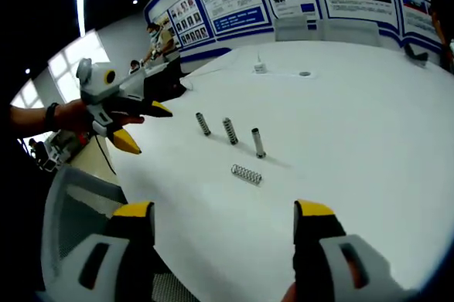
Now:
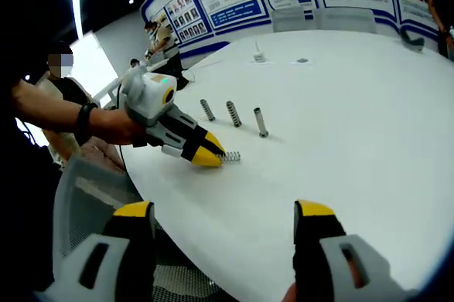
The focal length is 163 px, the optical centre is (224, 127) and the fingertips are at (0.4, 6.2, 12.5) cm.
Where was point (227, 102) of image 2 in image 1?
[224, 119]
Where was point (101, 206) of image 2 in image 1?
[93, 215]
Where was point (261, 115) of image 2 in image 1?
[259, 136]
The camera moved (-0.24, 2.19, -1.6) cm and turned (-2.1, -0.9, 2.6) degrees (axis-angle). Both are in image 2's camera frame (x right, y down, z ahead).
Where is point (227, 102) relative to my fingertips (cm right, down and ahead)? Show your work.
Match in image 1: (224, 119)
Lens distortion: small
Without the rotation = (224, 119) rotated by (2.1, 0.9, -2.6) degrees = (226, 113)
Shift in y = 113 - 102 = 11 px
Pixels from centre = 113 - 127 = -14 px
Depth = (focal length * move down - pixels from centre * move ahead) / shift = (163 * 2.19 - (-14) * (-1.6)) / 11 = (356.97 - 22.4) / 11 = 334.57 / 11 = 30.4 cm
Right of the camera = (x - centre x) * depth / focal length = (227 - 224) * 30.4 / 163 = 0.6 cm
Down from the camera = (y - centre y) * depth / focal length = (102 - 127) * 30.4 / 163 = -4.7 cm
From the fingertips = (right, down, depth) - fingertips = (0.6, -4.7, 30.4) - (0.4, 6.2, 12.5) = (0.2, -10.9, 17.9) cm
Between the fingers? no
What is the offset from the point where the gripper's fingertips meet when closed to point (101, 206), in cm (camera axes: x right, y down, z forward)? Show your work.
Match in image 1: (93, 215)
Lens distortion: too large to triangulate
Depth ≈ 21.6 cm
Right of the camera ≈ -23.3 cm
Down from the camera ≈ 15.0 cm
From the fingertips = (right, down, depth) - fingertips = (-23.3, 15.0, 21.6) - (0.4, 6.2, 12.5) = (-23.7, 8.8, 9.1) cm
Between the fingers? no
